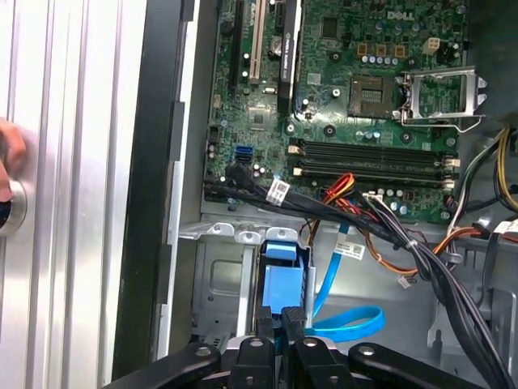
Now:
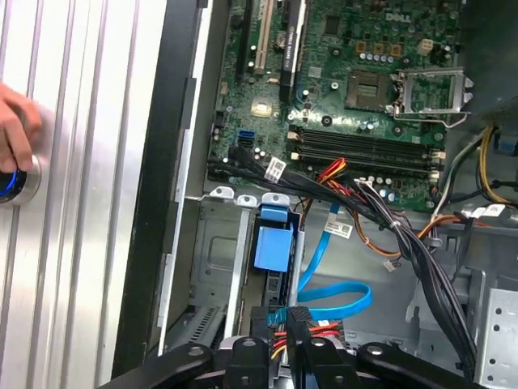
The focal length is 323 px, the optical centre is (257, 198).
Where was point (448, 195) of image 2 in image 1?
[464, 205]
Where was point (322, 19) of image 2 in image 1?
[319, 21]
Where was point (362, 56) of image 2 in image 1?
[364, 59]
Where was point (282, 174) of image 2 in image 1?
[285, 196]
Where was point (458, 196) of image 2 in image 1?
[474, 204]
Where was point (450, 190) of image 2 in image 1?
[466, 200]
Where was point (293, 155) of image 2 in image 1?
[295, 170]
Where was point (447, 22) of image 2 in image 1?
[454, 17]
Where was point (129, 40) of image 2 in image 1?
[113, 54]
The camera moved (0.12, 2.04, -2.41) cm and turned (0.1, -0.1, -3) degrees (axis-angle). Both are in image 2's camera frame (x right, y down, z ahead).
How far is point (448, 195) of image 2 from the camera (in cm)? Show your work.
In image 1: (464, 205)
Lens distortion: small
Without the rotation = (464, 205) rotated by (-0.1, 0.1, 3) degrees = (464, 216)
Disparity in y = 216 - 195 = 21 px
Pixels from centre = 216 - 198 = 18 px
Depth = (focal length * move down - pixels from centre * move ahead) / disparity = (323 * 2.04 - 18 * (-2.41)) / 21 = (658.92 - (-43.38)) / 21 = 702.3 / 21 = 33.4 cm
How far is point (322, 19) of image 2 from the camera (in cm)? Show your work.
In image 1: (319, 21)
Lens distortion: small
Without the rotation = (319, 21) rotated by (-0.1, 0.1, 3) degrees = (329, 25)
Disparity in x = 329 - 322 = 7 px, too small to triangulate
Depth by eye ~ 34.8 cm
